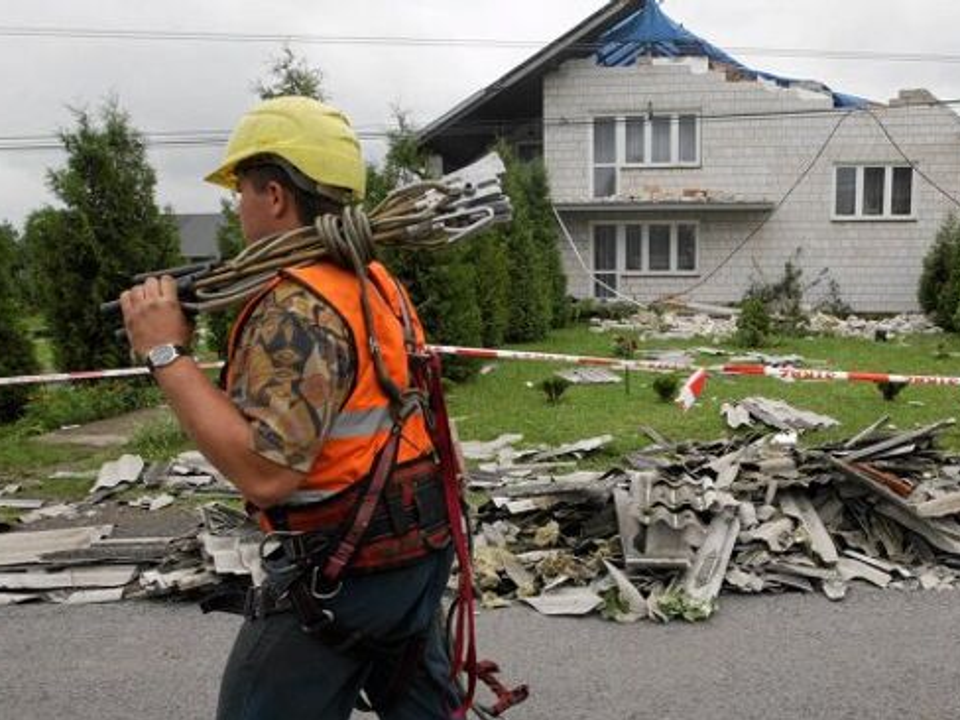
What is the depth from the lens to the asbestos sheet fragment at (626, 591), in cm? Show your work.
Edge pixels: (608, 561), (619, 621)
Physical span across the view ≈ 33.7 cm
Span in the image = √((619 - 608)² + (621 - 561)²) = 61 px
Focal length ≈ 900 px
Depth = focal length × physical span / span in the image = 900 × 33.7 / 61 = 497.2 cm
